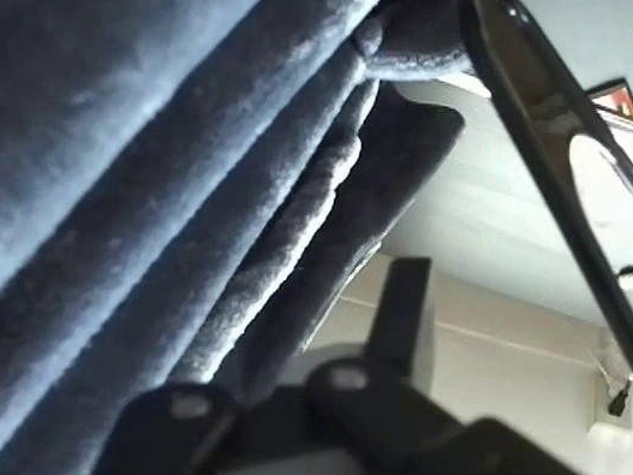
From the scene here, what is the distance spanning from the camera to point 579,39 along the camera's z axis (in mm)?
949

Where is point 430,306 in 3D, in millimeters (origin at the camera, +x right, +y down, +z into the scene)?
(19, 11, 147)

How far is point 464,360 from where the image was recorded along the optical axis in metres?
1.475

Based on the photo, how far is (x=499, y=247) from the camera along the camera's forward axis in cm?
119.5

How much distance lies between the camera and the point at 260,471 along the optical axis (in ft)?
0.375

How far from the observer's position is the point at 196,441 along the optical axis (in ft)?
0.346

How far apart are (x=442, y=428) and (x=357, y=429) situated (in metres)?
0.012

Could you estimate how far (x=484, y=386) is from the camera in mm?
1453

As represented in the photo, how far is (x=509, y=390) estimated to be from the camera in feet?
4.781

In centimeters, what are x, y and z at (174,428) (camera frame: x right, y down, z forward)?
(-1.6, 2.2, 10.8)

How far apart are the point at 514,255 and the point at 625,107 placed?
11.82 inches

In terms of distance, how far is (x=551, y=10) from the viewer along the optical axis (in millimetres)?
936

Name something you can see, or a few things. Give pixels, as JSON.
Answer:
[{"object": "slim black plastic hanger", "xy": [536, 104]}]
